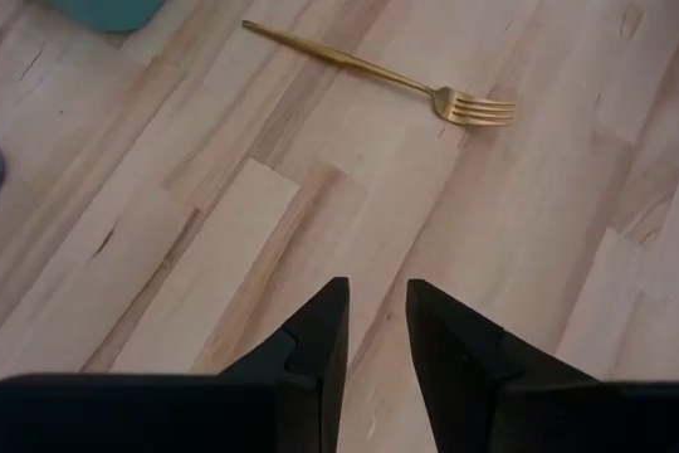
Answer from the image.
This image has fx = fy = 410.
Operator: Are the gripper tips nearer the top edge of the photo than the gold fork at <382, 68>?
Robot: No.
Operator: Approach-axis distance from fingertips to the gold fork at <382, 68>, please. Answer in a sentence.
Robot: The along-axis distance from the fingertips to the gold fork at <382, 68> works out to 24.2 centimeters.
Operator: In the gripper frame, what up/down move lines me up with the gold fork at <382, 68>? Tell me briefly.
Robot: You'd move 6.6 centimeters up.
